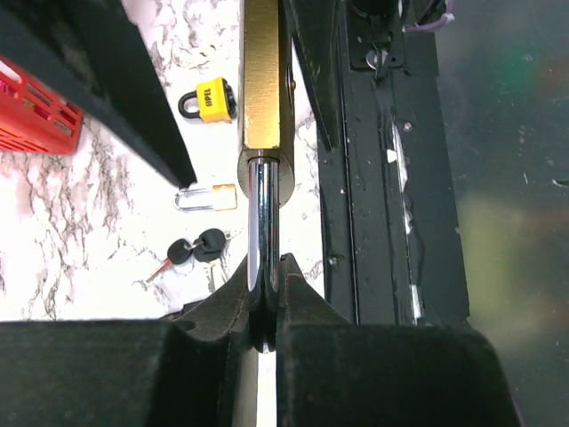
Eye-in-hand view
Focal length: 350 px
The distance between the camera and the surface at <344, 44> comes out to 45.7 centimetres.
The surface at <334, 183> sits 42.2 centimetres from the camera.
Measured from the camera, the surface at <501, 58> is 45.2 centimetres away.
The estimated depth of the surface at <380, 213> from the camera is 41.0 centimetres.
